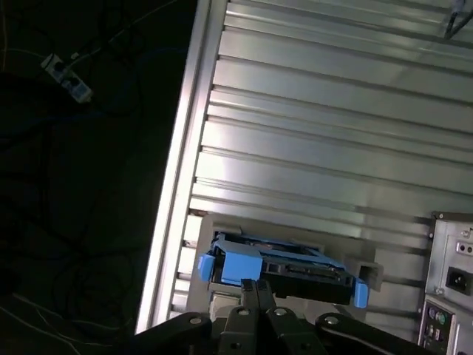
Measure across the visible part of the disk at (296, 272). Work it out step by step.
Physical size ~ 11.5 cm
Edge pixels: (202, 254), (367, 286)
Apparent size = sqrt((367 - 202)**2 + (286 - 254)**2) = 168 px
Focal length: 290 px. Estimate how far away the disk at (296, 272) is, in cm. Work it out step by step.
Distance = focal length * physical size / apparent size = 290 * 11.5 / 168 = 19.9 cm
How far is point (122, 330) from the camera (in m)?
1.163
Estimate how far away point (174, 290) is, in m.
0.358
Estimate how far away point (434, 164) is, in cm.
37.4
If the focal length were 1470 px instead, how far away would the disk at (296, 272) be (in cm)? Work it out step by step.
Distance = focal length * physical size / apparent size = 1470 * 11.5 / 168 = 100.6 cm
